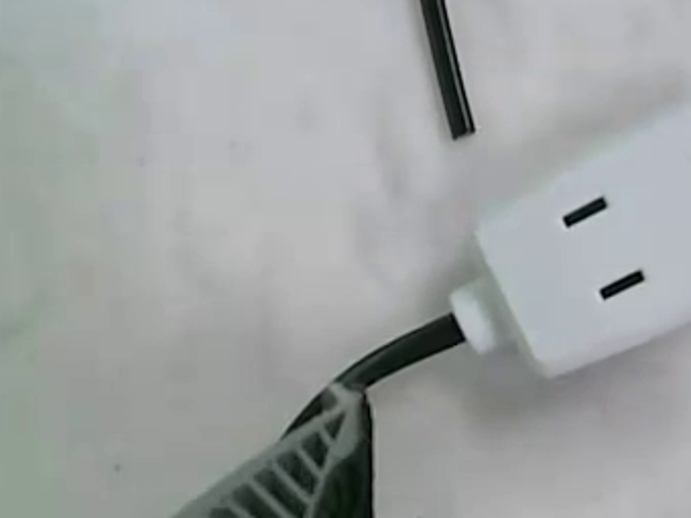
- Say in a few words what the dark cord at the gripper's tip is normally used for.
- Carrying electrical power
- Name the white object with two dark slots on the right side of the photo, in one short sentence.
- It is an electrical power outlet block.
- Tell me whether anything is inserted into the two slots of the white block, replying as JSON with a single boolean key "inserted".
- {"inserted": false}
- distance camera the white outlet socket @ (x=649, y=234)
- 12.5 cm.
